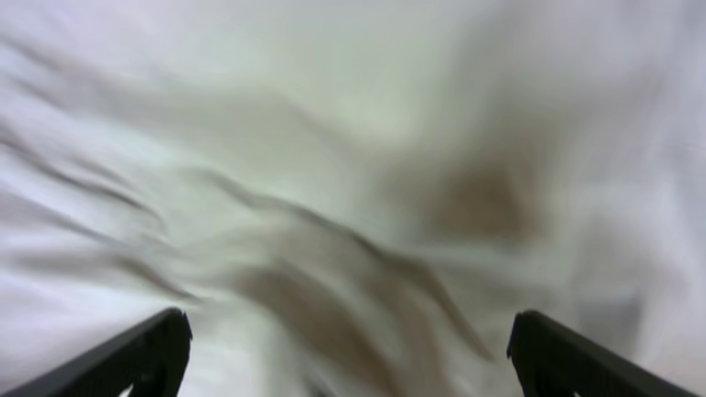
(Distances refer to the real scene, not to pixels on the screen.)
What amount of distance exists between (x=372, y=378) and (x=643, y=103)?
18.6cm

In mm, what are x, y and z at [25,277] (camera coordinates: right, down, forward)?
(-221, 55, 242)

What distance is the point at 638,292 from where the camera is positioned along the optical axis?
162 millimetres

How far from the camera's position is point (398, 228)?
0.182 m

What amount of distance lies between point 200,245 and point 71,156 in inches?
4.05

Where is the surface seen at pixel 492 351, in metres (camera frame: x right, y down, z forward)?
(0.072, 0.078, 0.179)

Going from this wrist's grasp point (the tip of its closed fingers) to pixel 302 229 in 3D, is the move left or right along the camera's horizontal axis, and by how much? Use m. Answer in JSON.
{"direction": "left", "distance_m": 0.025}

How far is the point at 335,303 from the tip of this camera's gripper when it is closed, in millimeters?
103

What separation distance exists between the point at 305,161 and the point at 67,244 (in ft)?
0.566

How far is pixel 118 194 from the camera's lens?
21.7 cm

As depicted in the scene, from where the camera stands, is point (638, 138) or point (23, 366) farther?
point (23, 366)

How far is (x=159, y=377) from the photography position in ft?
0.270

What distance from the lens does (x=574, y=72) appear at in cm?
15.7

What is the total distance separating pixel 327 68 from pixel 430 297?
5.02 inches

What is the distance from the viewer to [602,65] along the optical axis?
0.155 meters

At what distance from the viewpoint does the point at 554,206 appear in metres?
0.165

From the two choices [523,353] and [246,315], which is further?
[246,315]

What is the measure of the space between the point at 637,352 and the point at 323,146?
0.178 metres

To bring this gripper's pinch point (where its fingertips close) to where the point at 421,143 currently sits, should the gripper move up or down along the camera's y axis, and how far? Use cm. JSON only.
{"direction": "up", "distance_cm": 6.1}

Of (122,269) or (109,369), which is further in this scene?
(122,269)

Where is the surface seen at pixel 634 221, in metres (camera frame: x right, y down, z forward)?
(0.128, 0.011, 0.159)

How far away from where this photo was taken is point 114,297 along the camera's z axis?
0.745ft

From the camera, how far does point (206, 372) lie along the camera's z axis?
21.8cm

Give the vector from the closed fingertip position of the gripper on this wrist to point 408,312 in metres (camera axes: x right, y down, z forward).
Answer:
(0.031, 0.025, 0.092)

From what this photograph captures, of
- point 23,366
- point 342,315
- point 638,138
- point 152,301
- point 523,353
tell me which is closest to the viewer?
point 523,353

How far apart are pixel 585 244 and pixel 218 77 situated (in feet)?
0.663

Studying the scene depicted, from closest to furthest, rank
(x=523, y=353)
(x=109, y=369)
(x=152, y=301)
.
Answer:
(x=109, y=369) < (x=523, y=353) < (x=152, y=301)
